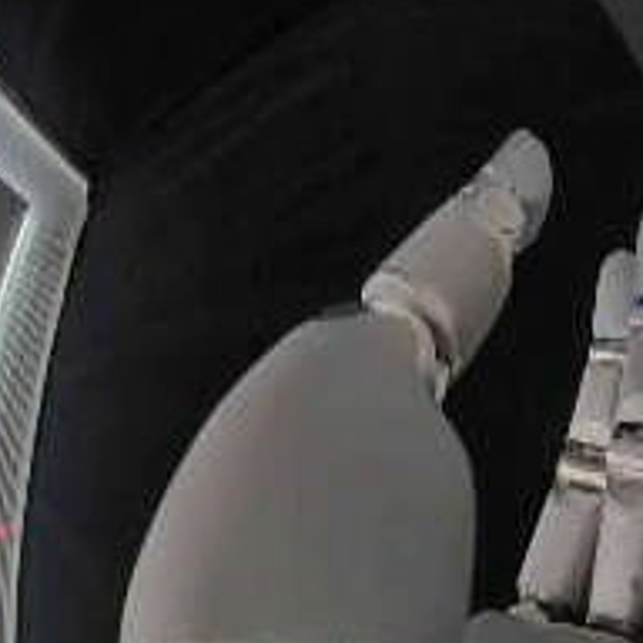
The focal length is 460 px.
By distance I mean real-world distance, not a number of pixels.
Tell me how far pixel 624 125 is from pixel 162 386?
4.277 ft

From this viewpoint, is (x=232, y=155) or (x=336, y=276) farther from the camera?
(x=232, y=155)

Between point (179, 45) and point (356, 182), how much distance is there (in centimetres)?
86.7

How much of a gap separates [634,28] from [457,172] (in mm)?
740

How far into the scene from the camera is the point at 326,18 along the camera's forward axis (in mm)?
1512

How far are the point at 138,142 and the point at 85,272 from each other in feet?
1.51

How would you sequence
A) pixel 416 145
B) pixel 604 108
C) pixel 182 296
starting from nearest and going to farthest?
pixel 604 108, pixel 416 145, pixel 182 296

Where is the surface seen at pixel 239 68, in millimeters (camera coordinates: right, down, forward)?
(-338, -729, 1665)

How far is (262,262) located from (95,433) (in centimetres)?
72.3

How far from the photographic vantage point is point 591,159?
0.88 meters

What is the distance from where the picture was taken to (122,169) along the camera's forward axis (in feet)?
6.13

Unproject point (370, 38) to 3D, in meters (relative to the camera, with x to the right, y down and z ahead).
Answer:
(0.110, -0.701, 1.363)

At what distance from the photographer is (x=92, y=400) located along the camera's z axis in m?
1.50

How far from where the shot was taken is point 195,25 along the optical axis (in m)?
1.51

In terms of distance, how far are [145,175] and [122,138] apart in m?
0.21

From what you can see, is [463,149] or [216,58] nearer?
[463,149]

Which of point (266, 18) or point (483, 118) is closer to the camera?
point (483, 118)

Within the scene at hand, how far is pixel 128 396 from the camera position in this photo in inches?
54.68

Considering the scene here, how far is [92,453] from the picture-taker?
4.611ft

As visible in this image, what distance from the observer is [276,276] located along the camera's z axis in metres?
1.21

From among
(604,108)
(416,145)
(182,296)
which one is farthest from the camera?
(182,296)

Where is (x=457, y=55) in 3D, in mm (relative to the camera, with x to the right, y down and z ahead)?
(336, -595, 1173)

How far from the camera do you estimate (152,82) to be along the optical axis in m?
1.67
